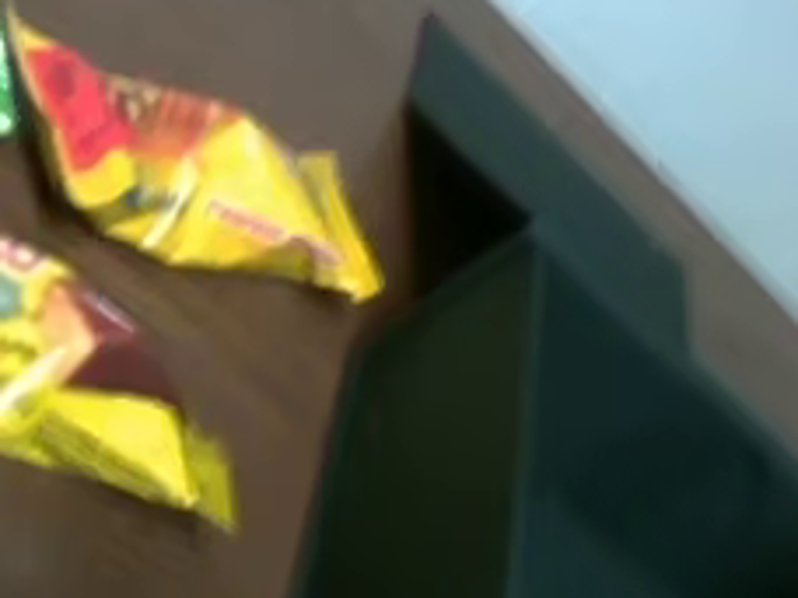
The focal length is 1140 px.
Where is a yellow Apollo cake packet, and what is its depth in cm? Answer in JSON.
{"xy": [176, 173], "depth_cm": 30.5}
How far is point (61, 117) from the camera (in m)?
0.282
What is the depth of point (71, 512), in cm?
26.7
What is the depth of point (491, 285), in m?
0.335
